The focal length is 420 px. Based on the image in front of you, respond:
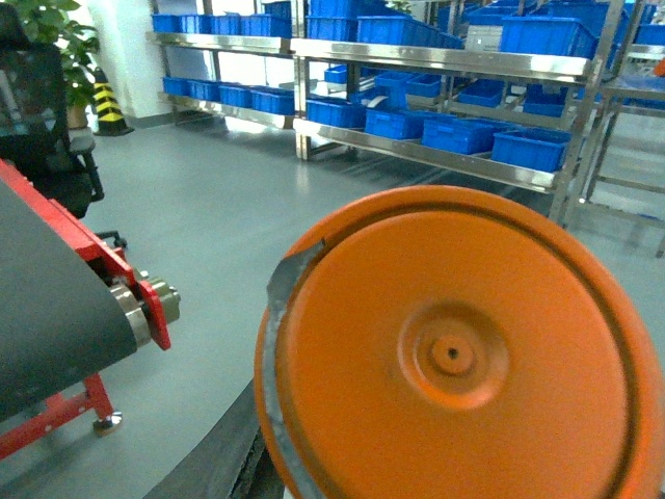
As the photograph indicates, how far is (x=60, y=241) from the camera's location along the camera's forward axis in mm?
595

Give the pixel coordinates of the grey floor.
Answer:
(209, 197)

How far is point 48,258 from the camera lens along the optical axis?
553 millimetres

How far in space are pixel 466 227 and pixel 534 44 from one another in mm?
2386

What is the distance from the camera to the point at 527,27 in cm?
200.4

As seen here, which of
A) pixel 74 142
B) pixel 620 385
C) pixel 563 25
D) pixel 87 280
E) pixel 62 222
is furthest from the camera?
pixel 563 25

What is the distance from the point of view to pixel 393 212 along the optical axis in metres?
0.07

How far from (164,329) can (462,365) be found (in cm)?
50.6

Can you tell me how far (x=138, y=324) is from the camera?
50.1 centimetres

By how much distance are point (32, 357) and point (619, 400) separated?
511mm

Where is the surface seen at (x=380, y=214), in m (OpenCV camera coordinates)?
(0.007, -0.007, 0.070)

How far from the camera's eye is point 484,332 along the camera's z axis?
74 millimetres

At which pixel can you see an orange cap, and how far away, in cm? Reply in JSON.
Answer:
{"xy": [457, 353], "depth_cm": 7.4}

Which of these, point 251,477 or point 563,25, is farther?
point 563,25

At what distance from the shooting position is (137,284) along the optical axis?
0.52m

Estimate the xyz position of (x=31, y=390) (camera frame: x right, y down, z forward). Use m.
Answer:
(-0.312, 0.133, 0.422)

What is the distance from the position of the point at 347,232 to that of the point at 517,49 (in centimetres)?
241.2

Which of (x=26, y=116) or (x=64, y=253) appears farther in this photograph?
(x=26, y=116)

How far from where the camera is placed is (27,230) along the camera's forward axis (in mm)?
625
